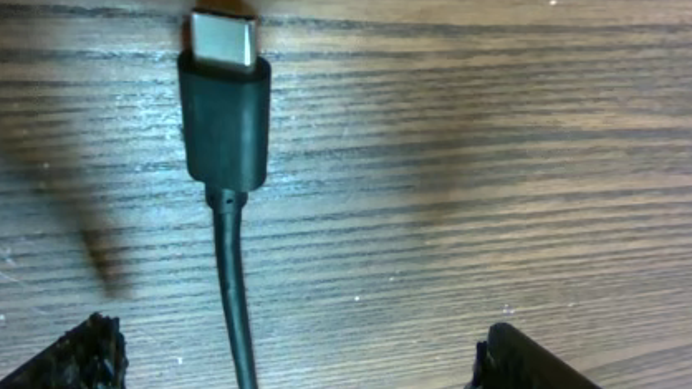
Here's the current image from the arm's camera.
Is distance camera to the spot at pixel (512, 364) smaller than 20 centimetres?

Yes.

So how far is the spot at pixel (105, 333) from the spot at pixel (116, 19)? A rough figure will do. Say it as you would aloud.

Five centimetres.

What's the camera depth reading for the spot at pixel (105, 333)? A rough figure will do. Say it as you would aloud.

Eight centimetres.

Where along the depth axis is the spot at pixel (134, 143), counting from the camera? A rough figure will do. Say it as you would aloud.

Eight centimetres.

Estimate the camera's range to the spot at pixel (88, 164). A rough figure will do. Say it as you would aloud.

Eight centimetres.

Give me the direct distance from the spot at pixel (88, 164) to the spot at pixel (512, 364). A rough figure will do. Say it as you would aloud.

Seven centimetres.

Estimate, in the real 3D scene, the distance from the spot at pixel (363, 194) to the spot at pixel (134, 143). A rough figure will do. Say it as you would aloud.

Four centimetres.

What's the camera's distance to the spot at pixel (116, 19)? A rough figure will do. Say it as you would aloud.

Six centimetres.

